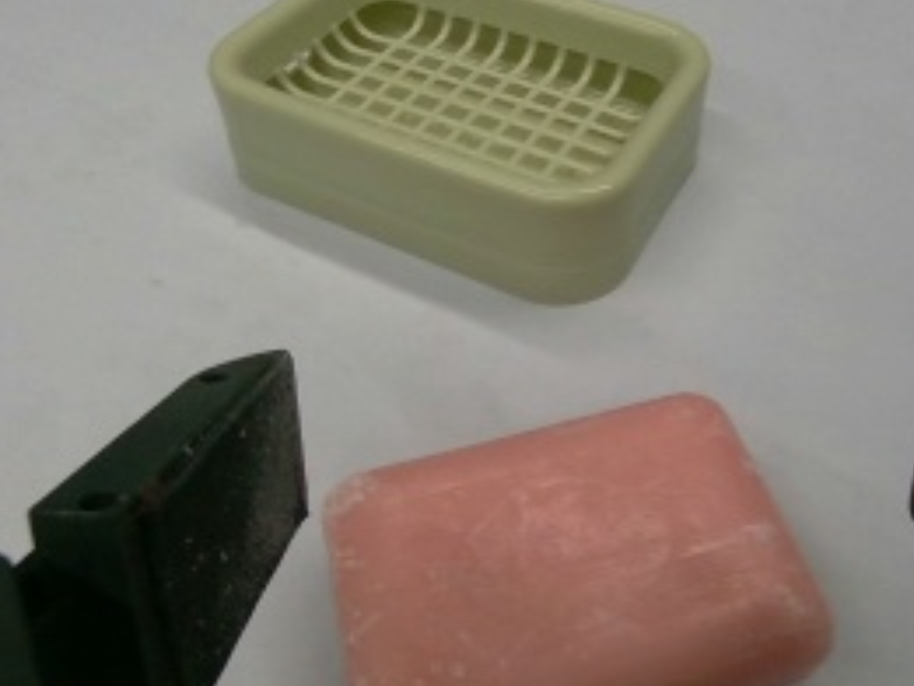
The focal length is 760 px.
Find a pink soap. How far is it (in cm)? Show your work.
Position in the image: (576, 582)
Edge pixels: (345, 649), (793, 535)
Apparent size = √((793 - 345)² + (649 - 535)²) = 462 px
Actual size ≈ 7.6 cm
Distance = focal length · actual size / apparent size = 760 · 7.6 / 462 = 12.5 cm
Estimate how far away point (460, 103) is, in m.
0.21
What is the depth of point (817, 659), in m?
0.12
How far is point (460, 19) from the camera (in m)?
0.23
